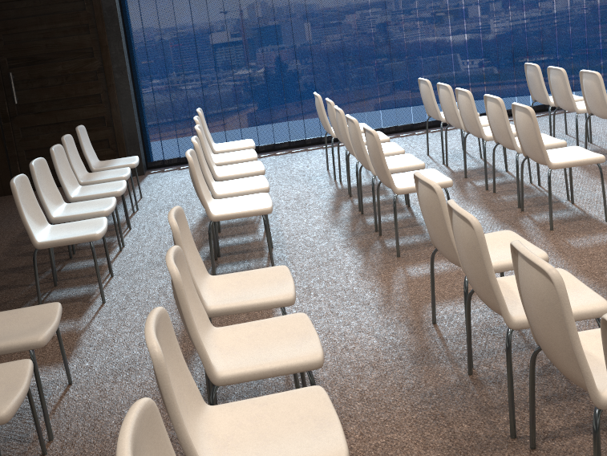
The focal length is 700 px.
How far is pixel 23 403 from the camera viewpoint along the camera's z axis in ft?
12.1

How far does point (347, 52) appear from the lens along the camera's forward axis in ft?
28.9

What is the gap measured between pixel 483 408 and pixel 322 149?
6010 mm

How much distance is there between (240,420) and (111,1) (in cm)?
687

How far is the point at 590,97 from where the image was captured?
252 inches

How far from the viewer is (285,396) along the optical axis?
8.24 feet

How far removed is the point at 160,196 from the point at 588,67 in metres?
5.90

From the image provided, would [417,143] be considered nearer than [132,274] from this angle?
No

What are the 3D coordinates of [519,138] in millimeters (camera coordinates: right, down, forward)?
(1650, -684, 5362)

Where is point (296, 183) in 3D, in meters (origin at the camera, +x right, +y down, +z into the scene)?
(-0.08, -0.47, 7.36)

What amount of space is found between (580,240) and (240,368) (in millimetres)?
3025

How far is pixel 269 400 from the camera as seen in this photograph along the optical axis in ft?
8.22

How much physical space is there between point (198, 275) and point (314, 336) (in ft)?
2.90

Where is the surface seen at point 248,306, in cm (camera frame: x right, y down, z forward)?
(-25, 36, 332)

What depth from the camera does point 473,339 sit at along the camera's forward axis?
147 inches

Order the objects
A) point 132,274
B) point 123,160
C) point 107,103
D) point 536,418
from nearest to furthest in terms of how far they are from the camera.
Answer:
point 536,418
point 132,274
point 123,160
point 107,103

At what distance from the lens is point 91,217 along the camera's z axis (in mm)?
5302

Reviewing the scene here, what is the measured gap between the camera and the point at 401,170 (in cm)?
548

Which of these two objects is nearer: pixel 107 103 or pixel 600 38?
pixel 107 103

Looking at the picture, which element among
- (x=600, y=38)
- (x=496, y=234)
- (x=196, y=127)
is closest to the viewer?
(x=496, y=234)

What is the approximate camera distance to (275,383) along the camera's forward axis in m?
3.56

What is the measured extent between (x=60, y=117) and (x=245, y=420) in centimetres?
687

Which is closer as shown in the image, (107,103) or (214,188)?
(214,188)
